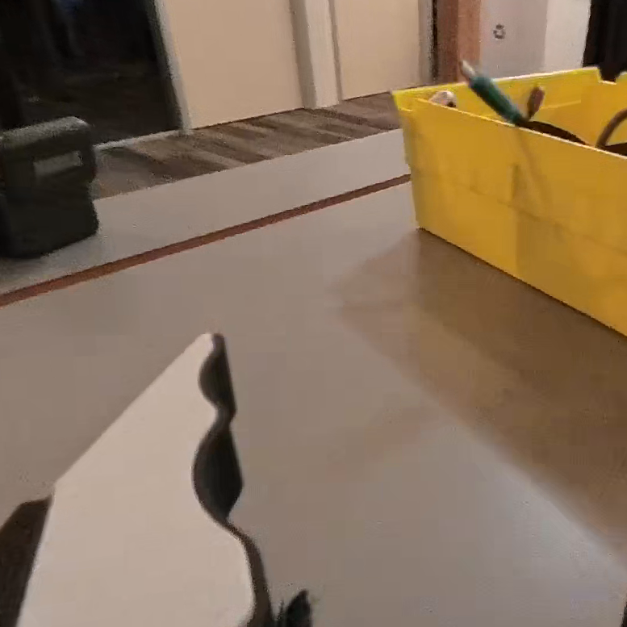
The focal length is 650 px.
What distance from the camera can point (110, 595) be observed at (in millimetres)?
77

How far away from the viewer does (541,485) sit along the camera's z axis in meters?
0.254

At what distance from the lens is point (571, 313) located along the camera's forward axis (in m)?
0.385

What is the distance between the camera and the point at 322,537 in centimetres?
24.9

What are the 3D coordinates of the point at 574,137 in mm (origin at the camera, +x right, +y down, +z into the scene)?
(230, -150, 553)

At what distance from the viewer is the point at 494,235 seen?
44.2 cm

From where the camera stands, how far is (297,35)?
15.379 ft

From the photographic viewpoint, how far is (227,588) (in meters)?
0.075

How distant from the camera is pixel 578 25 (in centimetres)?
433.1

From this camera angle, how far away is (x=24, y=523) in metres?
0.090
